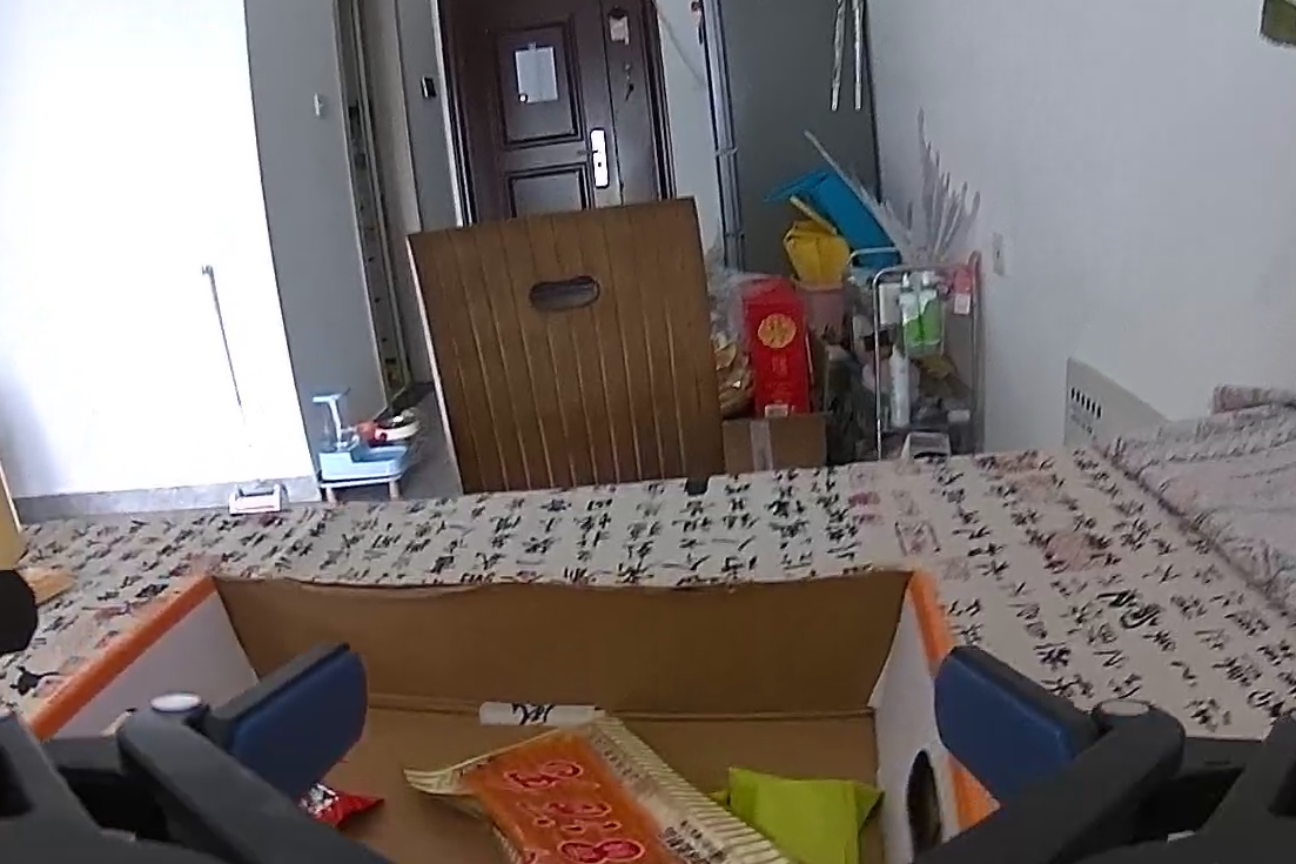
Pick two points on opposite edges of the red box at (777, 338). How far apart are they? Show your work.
Actual size ≈ 30.3 cm
Edges: (771, 279), (785, 413)
Apparent size = √((785 - 771)² + (413 - 279)²) = 135 px
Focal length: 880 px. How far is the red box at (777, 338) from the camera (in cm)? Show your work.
Depth = focal length · actual size / apparent size = 880 · 30.3 / 135 = 197.5 cm
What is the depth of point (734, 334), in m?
1.856
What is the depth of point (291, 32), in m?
2.601
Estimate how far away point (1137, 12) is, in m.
0.951
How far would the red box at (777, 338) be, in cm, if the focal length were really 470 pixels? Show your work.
Depth = focal length · actual size / apparent size = 470 · 30.3 / 135 = 105.5 cm
